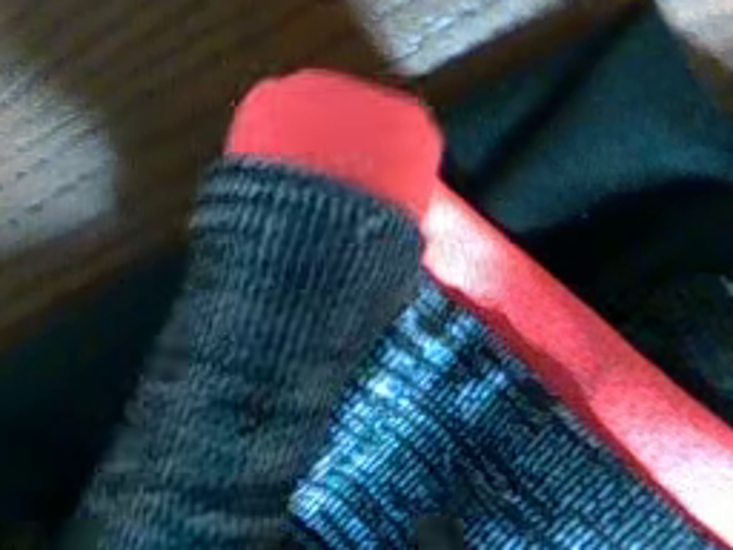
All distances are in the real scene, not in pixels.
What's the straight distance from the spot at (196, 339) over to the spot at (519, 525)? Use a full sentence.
Measured point to point, the spot at (196, 339) and the spot at (519, 525) are 1.8 inches apart.
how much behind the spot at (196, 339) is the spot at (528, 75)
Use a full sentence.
Along the viewing axis, the spot at (528, 75) lies beyond the spot at (196, 339) by 1.3 inches.
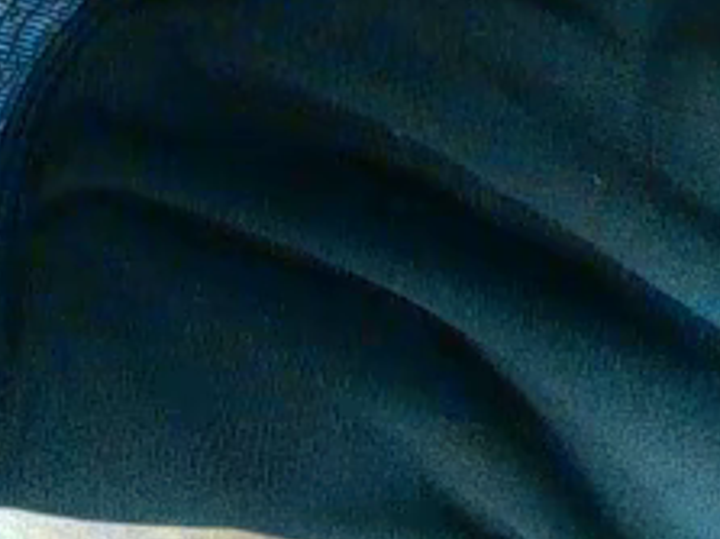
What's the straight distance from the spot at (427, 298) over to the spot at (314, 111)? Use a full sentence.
Measured point to point, the spot at (427, 298) and the spot at (314, 111) are 1.4 inches apart.
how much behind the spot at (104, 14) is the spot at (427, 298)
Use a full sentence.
Along the viewing axis, the spot at (427, 298) lies beyond the spot at (104, 14) by 1.2 inches.
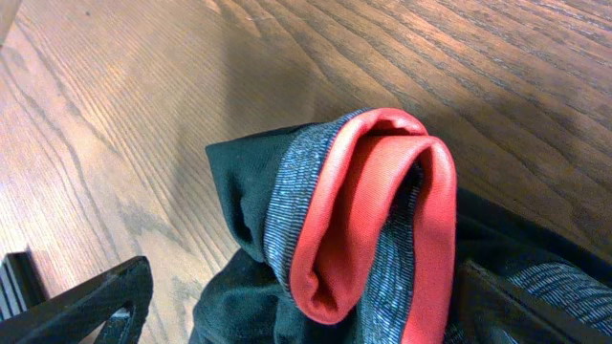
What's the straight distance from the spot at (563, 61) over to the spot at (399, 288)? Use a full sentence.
Measured point to point, the spot at (563, 61) and the spot at (399, 288) are 6.3 inches apart.
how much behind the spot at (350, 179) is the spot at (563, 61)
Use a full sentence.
Along the viewing axis, the spot at (563, 61) lies beyond the spot at (350, 179) by 3.0 inches.
